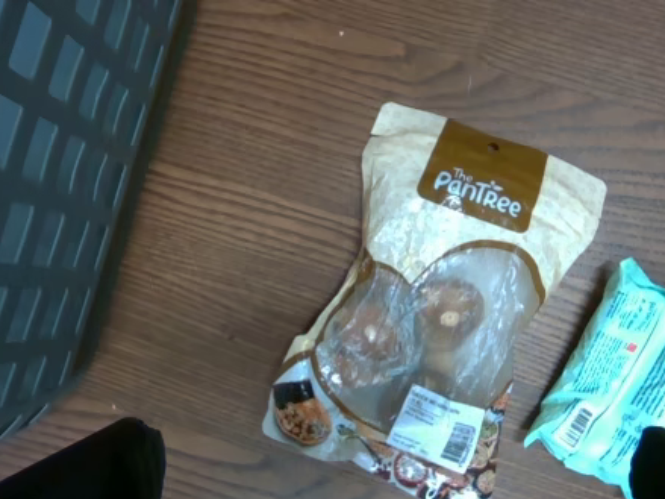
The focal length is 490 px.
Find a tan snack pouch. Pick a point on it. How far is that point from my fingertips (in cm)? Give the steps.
Where the fingertips would meet: pixel (387, 448), depth ≈ 9.5 cm
Tan snack pouch: pixel (393, 387), depth ≈ 28.4 cm
Ahead = object depth − fingertip depth = 28.4 − 9.5 = 18.9 cm
Right of the fingertips ≈ 0.1 cm
Down from the fingertips ≈ 3.1 cm
Total distance = √(ahead² + right² + down²) = √(18.9² + 0.1² + 3.1²) = 19.2 cm
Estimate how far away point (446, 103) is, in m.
0.324
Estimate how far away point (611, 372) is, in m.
0.290
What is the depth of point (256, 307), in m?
0.318
